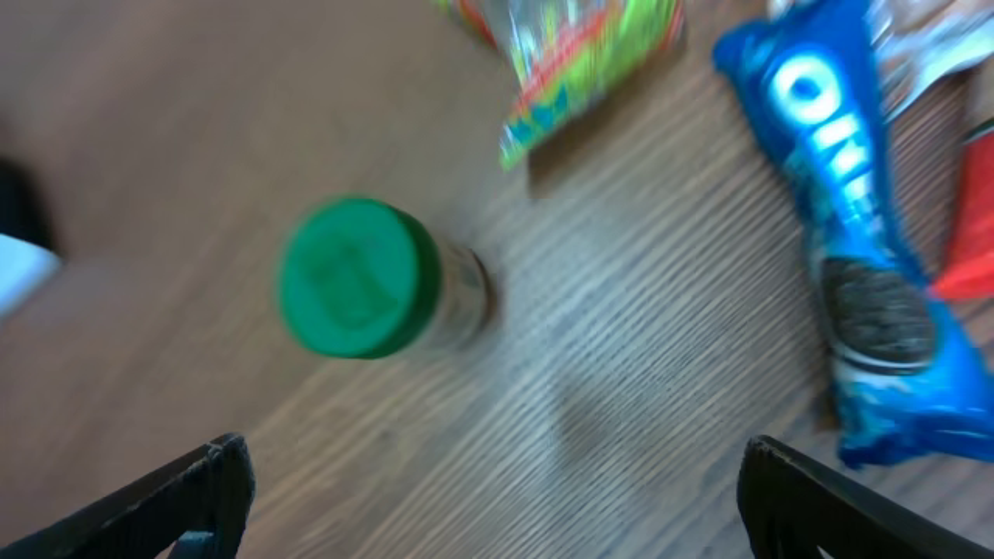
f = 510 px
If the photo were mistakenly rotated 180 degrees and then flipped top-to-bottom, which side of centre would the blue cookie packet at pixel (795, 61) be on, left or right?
Left.

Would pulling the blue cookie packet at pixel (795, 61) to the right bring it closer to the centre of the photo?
No.

